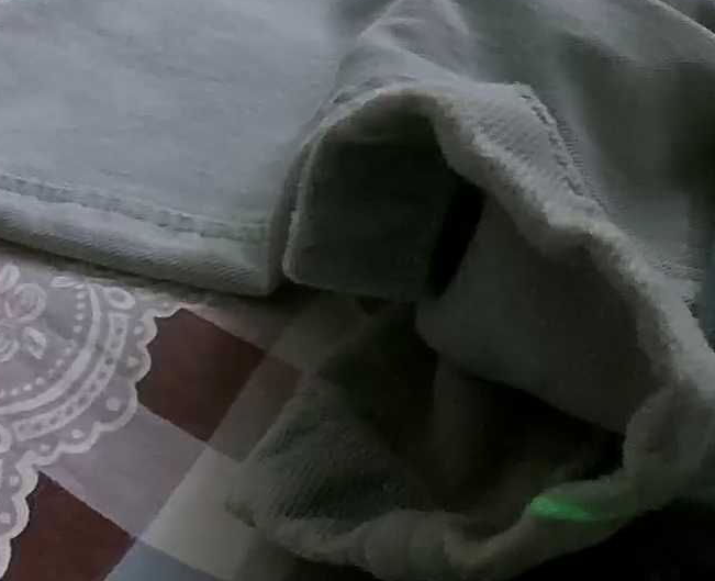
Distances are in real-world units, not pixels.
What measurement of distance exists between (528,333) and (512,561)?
0.030 m

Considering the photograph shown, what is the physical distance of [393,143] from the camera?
95 millimetres

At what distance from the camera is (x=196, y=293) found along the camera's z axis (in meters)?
0.144

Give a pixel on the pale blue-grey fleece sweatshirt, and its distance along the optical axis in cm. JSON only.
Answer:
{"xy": [216, 97], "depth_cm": 19.7}

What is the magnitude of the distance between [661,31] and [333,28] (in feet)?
0.399

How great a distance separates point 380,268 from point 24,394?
0.073m

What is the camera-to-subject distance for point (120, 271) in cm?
14.6

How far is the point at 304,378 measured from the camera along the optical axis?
11.8 cm

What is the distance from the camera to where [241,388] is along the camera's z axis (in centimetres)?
12.8

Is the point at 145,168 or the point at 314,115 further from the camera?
the point at 314,115

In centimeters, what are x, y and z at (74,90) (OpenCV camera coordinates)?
(-9.0, -6.0, 18.9)

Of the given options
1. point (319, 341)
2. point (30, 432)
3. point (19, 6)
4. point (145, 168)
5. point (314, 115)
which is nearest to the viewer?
point (30, 432)

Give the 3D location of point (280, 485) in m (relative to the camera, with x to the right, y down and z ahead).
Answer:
(-0.013, 0.030, 0.104)

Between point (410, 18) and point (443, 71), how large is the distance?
2.4cm

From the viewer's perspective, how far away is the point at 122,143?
0.572ft

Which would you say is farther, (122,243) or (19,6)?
(19,6)

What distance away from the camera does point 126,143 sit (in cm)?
17.5

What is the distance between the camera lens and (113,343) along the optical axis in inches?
5.19
